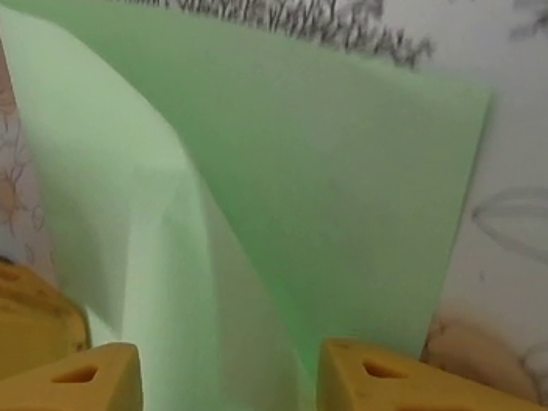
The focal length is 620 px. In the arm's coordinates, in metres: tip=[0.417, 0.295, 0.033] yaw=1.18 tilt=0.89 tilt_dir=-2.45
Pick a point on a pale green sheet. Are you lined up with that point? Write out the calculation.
Pale green sheet: pixel (253, 188)
Where the gripper would land if lowered vertically: (276, 352)
Error right in the picture ≈ -0.005 m
Error up in the picture ≈ 0.027 m
Picture right, in the arm's axes = (cos(yaw), sin(yaw)) = (cos(1.18), sin(1.18)) = (0.381, 0.925)
Picture up, in the arm's axes = (-sin(yaw), cos(yaw)) = (-0.925, 0.381)
Move = error right · picture right + error up · picture up = -0.005 · (0.381, 0.925) + 0.027 · (-0.925, 0.381) = (-0.027, 0.006) m
Target = tip + move = (0.417, 0.295) + (-0.027, 0.006) = (0.390, 0.301) m
Distance to move = √((-0.027)² + 0.006²) = 0.028 m
Lined up (within 0.02 m)? 0.028 ≥ 0.02, so no
